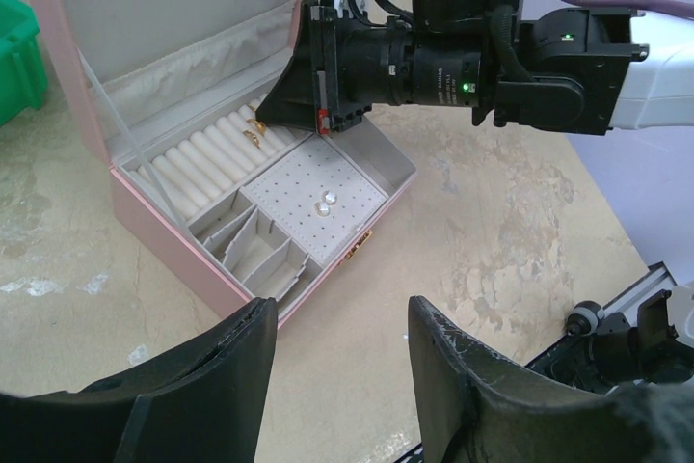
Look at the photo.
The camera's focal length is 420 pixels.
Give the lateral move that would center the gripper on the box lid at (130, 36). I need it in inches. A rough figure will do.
6 in to the left
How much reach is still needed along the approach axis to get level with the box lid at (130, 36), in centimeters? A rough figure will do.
19 cm
